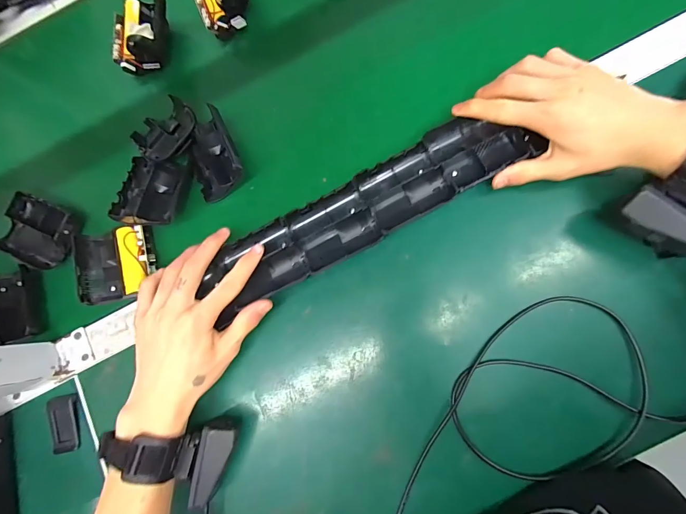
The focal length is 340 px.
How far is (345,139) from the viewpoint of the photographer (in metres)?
0.411

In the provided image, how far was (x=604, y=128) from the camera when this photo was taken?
0.268 meters

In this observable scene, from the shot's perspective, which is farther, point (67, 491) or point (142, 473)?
point (67, 491)

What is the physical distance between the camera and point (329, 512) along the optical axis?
1.021 ft

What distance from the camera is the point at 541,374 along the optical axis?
30.9cm

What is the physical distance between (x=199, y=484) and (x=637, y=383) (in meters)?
0.395

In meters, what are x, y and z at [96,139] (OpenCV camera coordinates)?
(-0.311, -0.149, 0.443)

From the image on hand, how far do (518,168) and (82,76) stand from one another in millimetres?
718

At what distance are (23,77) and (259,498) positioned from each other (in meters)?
0.691

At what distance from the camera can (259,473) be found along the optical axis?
328 millimetres

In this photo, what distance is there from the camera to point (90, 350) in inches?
14.77

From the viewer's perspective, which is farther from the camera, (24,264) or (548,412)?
(24,264)

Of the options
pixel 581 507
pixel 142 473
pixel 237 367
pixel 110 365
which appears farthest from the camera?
pixel 110 365

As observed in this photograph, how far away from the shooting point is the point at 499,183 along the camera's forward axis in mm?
315

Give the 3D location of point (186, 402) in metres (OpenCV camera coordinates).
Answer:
(-0.137, 0.128, 0.303)

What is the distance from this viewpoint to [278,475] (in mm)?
324

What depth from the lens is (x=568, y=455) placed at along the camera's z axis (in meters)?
0.289

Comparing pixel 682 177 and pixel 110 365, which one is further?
pixel 110 365

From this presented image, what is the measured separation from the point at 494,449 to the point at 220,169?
39.0cm

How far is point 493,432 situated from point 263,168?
14.21 inches

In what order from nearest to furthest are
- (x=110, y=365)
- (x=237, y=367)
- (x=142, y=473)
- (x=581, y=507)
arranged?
(x=581, y=507)
(x=142, y=473)
(x=237, y=367)
(x=110, y=365)

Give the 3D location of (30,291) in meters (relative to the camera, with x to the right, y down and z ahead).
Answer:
(-0.341, 0.037, 0.386)

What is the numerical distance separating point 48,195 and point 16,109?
1.032 feet
